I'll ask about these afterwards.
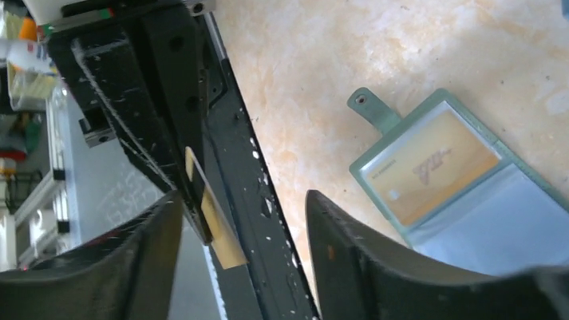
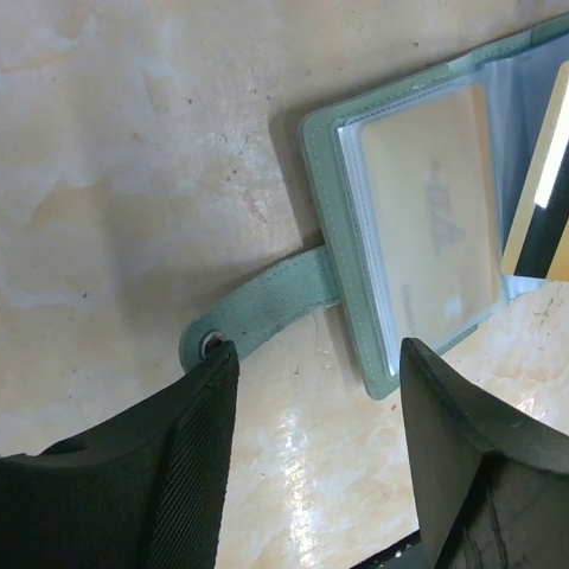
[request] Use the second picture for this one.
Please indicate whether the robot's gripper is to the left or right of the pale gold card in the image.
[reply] Left.
